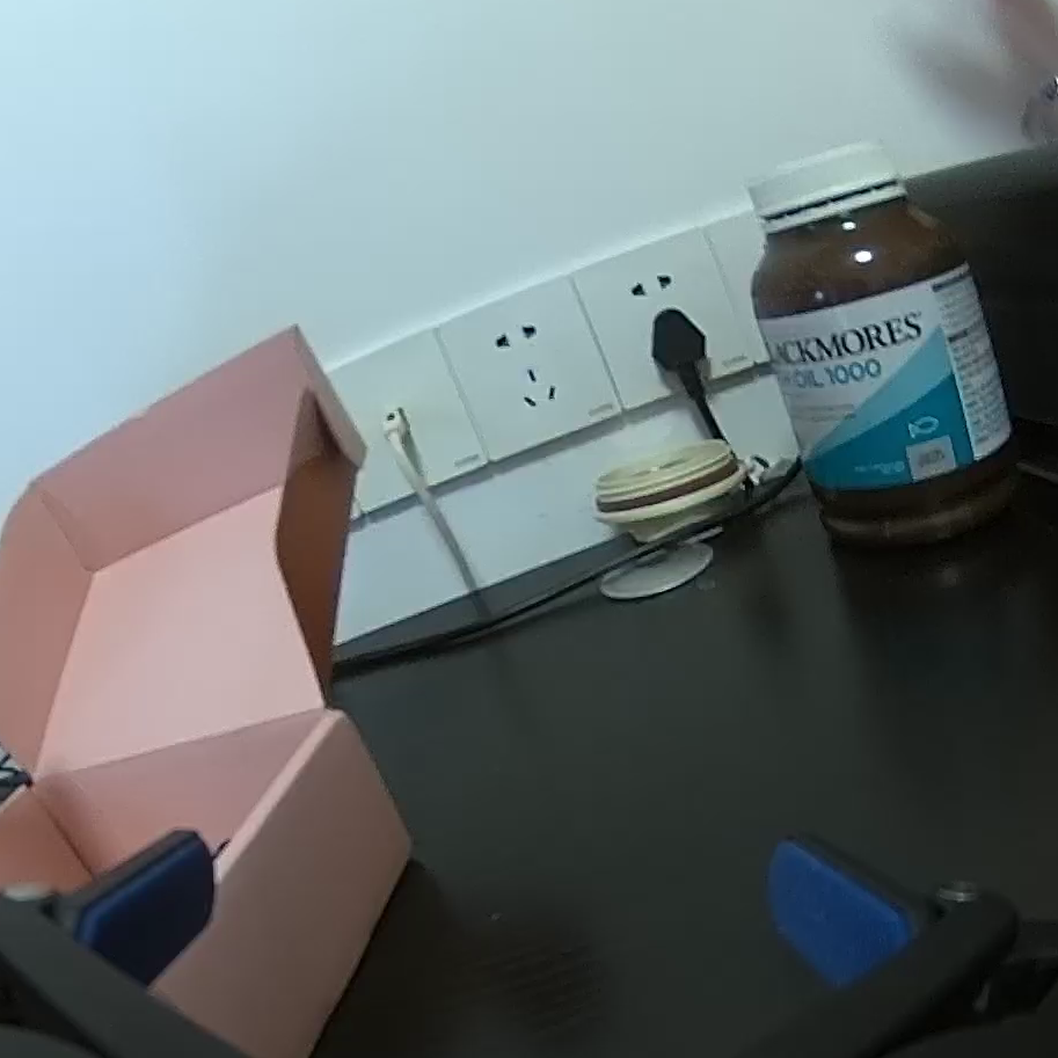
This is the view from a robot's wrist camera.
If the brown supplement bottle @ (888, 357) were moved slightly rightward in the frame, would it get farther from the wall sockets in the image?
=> Yes.
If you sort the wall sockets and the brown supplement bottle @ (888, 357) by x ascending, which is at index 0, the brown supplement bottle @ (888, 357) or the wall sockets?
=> The wall sockets.
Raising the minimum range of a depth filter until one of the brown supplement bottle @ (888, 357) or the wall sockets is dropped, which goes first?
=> The brown supplement bottle.
